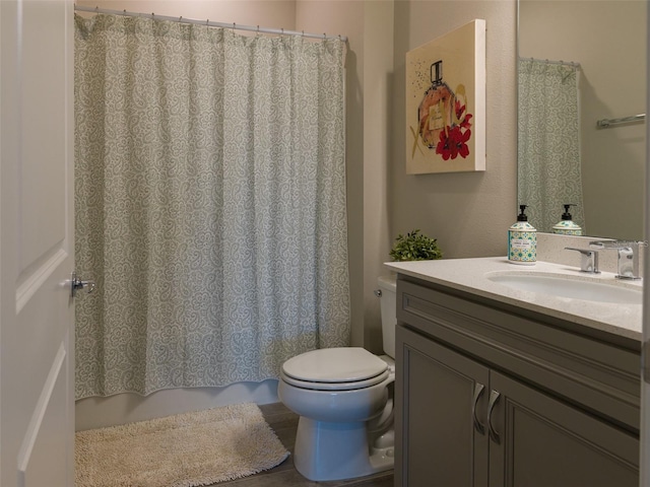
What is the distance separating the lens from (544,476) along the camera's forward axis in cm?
104

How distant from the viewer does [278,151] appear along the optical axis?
8.23ft

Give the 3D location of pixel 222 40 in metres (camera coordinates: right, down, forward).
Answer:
(-0.50, -1.00, 2.40)

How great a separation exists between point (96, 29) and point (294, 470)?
6.94ft

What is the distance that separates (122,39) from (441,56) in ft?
4.75

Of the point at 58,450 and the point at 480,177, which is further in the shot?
the point at 480,177

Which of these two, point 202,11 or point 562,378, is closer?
point 562,378

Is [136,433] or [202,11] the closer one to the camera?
[136,433]

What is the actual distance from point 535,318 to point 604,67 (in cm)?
88

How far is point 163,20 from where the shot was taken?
2305 millimetres

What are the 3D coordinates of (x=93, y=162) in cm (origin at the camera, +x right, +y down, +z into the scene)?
(-107, -37, 227)

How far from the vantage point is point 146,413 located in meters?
2.43

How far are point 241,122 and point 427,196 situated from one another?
38.9 inches

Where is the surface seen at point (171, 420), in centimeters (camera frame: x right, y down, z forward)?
(-76, 87, 240)

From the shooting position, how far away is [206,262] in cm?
245

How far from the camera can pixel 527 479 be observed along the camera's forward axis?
1081mm

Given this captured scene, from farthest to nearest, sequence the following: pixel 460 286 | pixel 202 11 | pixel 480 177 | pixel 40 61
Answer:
pixel 202 11
pixel 480 177
pixel 460 286
pixel 40 61

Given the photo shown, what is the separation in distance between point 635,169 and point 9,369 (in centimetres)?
153

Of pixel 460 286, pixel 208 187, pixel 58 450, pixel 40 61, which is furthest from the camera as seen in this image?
pixel 208 187

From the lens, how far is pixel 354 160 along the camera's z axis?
104 inches

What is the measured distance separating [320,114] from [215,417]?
5.41 feet

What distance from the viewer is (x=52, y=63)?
3.05 feet

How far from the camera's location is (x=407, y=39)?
2.42 metres
